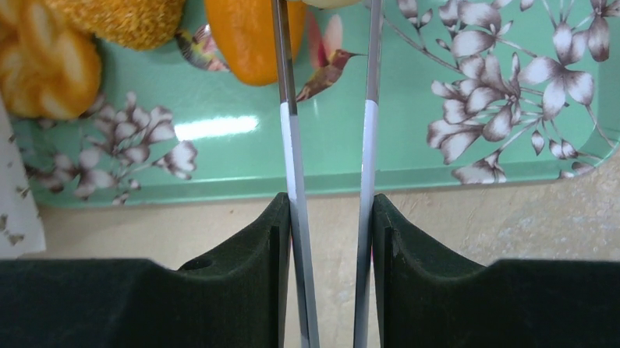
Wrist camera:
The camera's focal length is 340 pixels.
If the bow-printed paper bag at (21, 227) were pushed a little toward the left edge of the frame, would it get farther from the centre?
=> yes
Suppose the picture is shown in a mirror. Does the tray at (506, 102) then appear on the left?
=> yes
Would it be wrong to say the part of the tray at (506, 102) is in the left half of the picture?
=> yes
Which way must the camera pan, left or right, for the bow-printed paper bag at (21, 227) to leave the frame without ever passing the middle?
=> right
